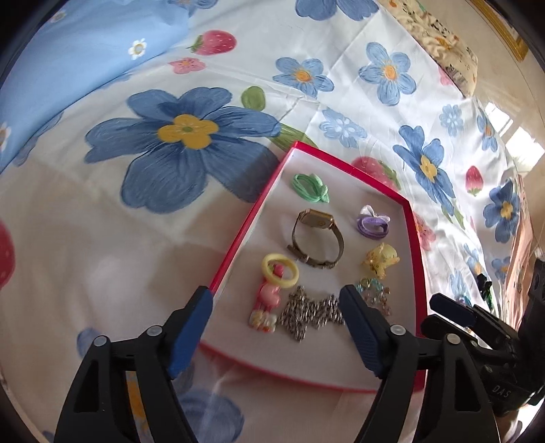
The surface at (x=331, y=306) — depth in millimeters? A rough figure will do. 182 millimetres.
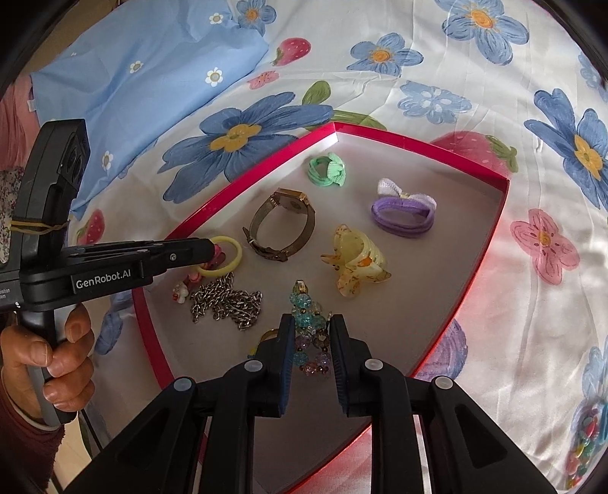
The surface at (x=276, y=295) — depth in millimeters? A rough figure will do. 159 millimetres.
